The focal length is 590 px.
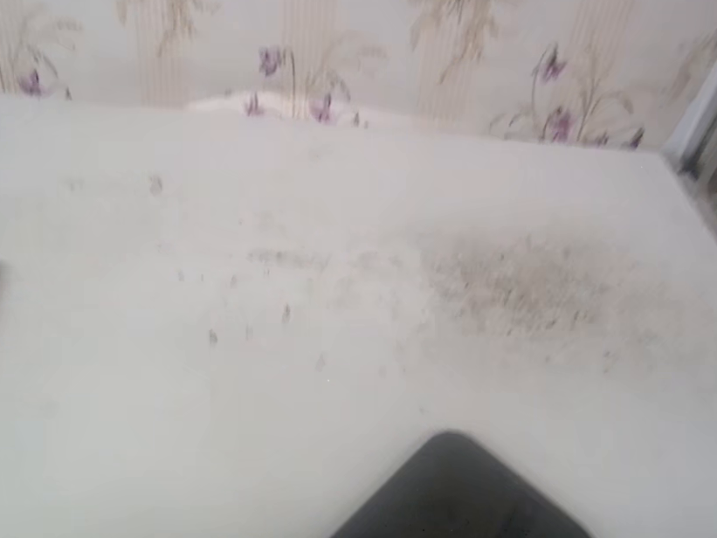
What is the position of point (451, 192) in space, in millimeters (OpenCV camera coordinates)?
(58, -44, 393)

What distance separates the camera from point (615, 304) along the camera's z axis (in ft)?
1.086

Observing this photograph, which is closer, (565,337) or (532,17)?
(565,337)

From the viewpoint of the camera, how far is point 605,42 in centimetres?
48.6

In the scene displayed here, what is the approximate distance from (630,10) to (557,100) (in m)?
0.072

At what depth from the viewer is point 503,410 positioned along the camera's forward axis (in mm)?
266

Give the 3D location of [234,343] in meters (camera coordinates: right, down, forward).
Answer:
(-0.060, 0.034, 0.274)

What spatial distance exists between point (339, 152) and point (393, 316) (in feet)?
0.496

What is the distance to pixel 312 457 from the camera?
0.235 metres

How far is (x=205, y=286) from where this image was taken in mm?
300

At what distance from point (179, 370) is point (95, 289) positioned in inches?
2.73

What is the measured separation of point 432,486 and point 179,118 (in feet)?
1.027

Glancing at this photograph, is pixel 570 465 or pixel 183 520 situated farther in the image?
pixel 570 465

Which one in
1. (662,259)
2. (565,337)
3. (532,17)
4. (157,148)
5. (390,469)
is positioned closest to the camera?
(390,469)

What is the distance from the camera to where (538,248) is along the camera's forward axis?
1.183ft

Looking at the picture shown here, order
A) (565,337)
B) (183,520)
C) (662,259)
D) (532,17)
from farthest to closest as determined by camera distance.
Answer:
(532,17) → (662,259) → (565,337) → (183,520)

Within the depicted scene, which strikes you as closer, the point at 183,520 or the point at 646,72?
the point at 183,520

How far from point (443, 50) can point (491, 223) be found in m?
0.174

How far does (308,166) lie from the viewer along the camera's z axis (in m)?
0.397

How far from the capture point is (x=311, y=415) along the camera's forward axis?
0.251m

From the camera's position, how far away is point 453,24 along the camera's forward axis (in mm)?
475

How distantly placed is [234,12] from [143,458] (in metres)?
0.348

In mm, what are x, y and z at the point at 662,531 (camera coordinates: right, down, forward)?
(116, 96, 234)
